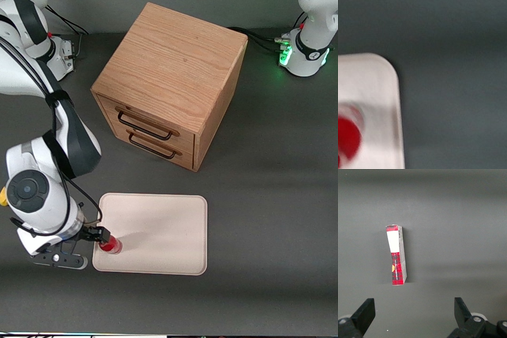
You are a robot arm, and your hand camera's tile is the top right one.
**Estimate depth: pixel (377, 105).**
about 373 millimeters

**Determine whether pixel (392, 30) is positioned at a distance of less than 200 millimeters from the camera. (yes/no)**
no

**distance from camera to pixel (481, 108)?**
about 399 millimeters

